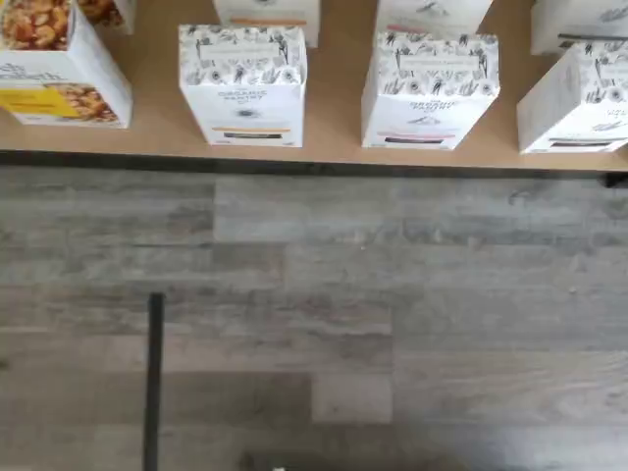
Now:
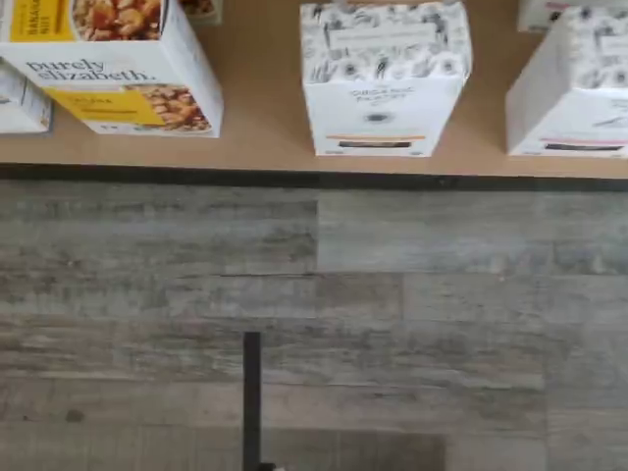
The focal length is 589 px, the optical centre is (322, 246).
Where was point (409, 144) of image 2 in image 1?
[280, 136]
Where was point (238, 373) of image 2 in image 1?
[144, 327]
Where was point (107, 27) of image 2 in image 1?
[27, 40]
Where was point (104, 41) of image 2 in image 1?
[24, 50]
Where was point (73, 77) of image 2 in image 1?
[1, 77]
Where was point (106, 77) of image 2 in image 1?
[27, 77]
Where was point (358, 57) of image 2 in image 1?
[221, 66]
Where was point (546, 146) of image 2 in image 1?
[385, 139]
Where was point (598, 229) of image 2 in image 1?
[437, 209]
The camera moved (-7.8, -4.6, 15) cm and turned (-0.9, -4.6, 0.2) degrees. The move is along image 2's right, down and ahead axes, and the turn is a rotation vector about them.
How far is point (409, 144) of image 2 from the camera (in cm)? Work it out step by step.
Same point in image 1: (280, 136)
Lens distortion: small
With the camera's turn undone = (280, 136) rotated by (0.9, 4.6, -0.2) degrees = (327, 127)
Parallax in x = 327 - 409 = -82 px
Pixels from centre = 327 - 322 = 5 px
Depth = (focal length * move right - pixels from centre * move ahead) / parallax = (589 * (-7.8) - 5 * 15) / (-82) = (-4594.2 - 75) / (-82) = -4669.2 / (-82) = 56.9 cm
